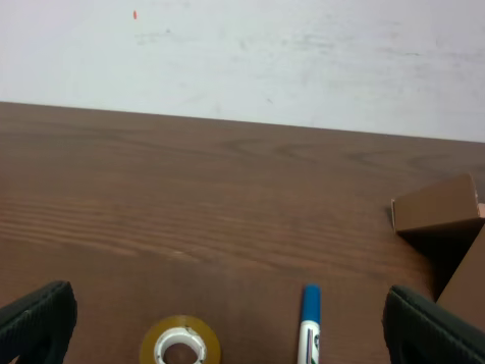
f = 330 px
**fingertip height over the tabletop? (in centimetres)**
16.0 cm

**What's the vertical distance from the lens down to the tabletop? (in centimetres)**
24.0 cm

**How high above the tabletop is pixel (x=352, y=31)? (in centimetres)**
16.4 cm

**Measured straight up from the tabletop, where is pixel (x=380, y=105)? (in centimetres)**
5.4 cm

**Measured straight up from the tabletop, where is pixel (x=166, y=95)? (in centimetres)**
4.0 cm

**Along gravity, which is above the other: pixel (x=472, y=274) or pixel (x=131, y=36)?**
pixel (x=131, y=36)

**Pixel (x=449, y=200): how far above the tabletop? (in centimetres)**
7.8 cm

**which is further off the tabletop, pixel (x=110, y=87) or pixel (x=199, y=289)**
pixel (x=110, y=87)

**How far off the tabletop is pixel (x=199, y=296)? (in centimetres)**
0.0 cm

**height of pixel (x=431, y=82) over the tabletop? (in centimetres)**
9.8 cm

